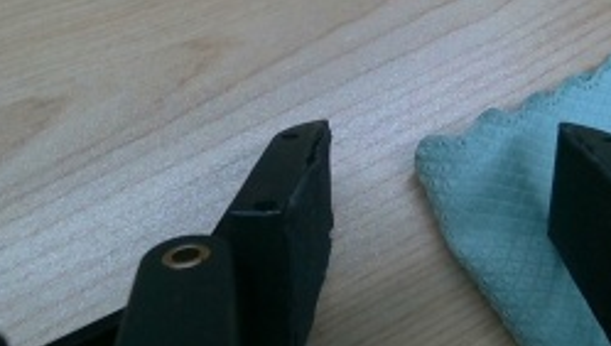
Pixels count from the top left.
- Now determine: the surface at (1, 50) or the surface at (219, 241), which is farther from the camera?
(1) the surface at (1, 50)
(2) the surface at (219, 241)
- 1
- Report the depth value at the surface at (263, 33).
(1) 249 mm
(2) 127 mm
(3) 488 mm
(4) 956 mm
- 2
- Say how far the surface at (339, 280) is from the surface at (219, 241).
(1) 90 mm
(2) 42 mm
- 2
- Estimate the distance that separates the surface at (263, 33) and the surface at (1, 50).
(1) 57 mm
(2) 26 mm
- 1
